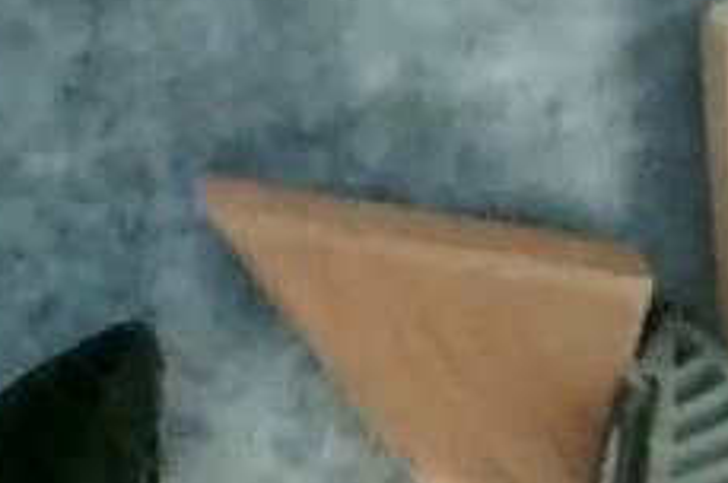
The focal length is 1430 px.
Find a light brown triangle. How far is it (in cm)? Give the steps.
Location: (478, 341)
Edges: (364, 414), (582, 238)
Size in pixels = √((582 − 364)² + (414 − 238)²) = 280 px
Physical size ≈ 2.3 cm
Distance = focal length × physical size ÷ size in pixels = 1430 × 2.3 ÷ 280 = 11.7 cm
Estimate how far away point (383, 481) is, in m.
0.125
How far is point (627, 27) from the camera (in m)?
0.108
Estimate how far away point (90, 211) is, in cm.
11.6
